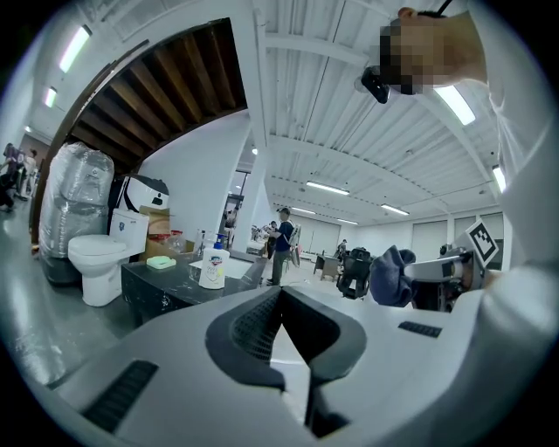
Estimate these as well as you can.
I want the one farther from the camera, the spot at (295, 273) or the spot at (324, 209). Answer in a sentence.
The farther one is the spot at (324, 209).
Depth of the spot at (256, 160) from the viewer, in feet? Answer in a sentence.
The camera is 8 ft from the spot at (256, 160).
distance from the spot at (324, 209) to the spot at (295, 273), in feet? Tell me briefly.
Straight line: 8 ft.
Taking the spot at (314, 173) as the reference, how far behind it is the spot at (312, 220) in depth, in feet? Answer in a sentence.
My estimate is 6 ft.
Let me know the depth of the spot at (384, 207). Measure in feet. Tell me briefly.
Roughly 11 ft from the viewpoint.
